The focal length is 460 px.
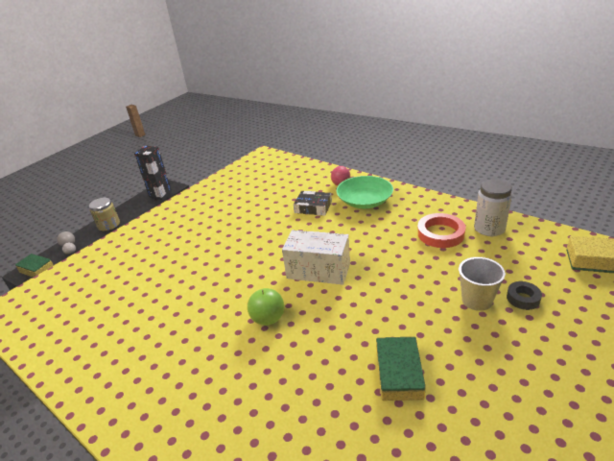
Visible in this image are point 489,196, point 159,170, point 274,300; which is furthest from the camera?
point 159,170

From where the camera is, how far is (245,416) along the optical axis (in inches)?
28.80

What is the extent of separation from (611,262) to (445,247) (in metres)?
0.315

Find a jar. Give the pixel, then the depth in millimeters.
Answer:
[493, 207], 997 millimeters

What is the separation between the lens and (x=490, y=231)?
103.3 cm

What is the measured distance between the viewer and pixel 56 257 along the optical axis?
65.72 inches

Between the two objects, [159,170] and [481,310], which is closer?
[481,310]

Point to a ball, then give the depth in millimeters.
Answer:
(340, 175), 1259 millimeters

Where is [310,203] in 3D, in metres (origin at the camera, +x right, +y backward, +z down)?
(0.009, -1.185, -0.071)

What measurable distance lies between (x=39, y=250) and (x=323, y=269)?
2206mm

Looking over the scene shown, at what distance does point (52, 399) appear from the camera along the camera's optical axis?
0.795 metres

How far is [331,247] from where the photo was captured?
93.9 centimetres

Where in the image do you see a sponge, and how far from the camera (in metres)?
(400,369), 0.738 metres

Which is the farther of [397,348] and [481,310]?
[481,310]

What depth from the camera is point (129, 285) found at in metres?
1.028

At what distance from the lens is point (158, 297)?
0.986m

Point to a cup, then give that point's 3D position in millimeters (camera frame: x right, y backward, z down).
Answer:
(482, 275), at (338, -888, 86)

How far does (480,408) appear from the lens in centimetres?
70.3

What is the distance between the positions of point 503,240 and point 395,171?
6.255 feet

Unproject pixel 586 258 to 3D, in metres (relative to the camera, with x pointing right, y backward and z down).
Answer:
(0.553, -0.909, 0.056)

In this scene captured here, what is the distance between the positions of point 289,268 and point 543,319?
0.495 m
